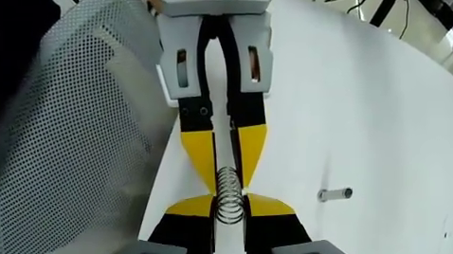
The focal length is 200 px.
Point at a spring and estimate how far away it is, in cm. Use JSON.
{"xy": [229, 191], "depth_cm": 12.0}
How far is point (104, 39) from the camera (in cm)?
17.6
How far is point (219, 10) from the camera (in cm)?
12.9
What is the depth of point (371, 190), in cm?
21.1
